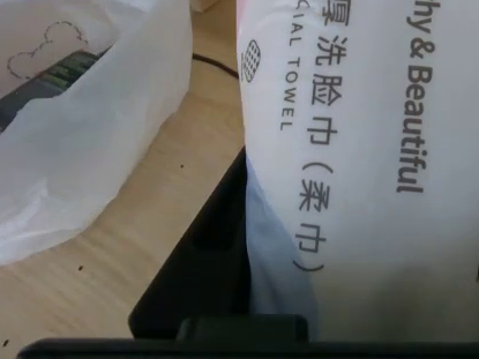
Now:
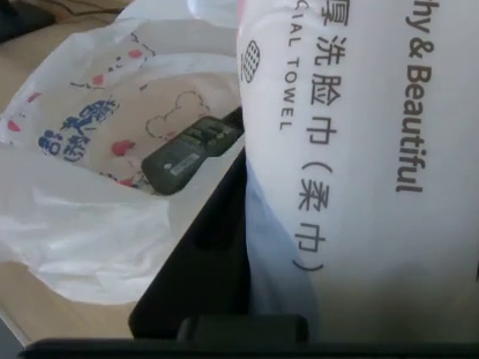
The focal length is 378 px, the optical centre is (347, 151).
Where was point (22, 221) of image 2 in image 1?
out of view
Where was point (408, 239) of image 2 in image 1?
moved
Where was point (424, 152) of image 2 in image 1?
moved
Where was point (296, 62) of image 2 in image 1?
moved
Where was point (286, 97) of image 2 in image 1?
moved
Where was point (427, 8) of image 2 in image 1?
moved
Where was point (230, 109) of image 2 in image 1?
[109, 43]
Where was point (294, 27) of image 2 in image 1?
moved
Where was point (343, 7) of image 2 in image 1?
moved
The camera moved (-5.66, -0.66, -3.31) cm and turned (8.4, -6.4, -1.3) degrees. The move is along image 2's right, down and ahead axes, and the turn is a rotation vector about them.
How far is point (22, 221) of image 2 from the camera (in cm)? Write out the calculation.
Match in image 1: out of view, so can't triangulate
Estimated depth ≈ 22.8 cm
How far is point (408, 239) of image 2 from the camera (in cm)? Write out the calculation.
Match in image 1: it moved, so can't triangulate
Estimated depth ≈ 7.6 cm
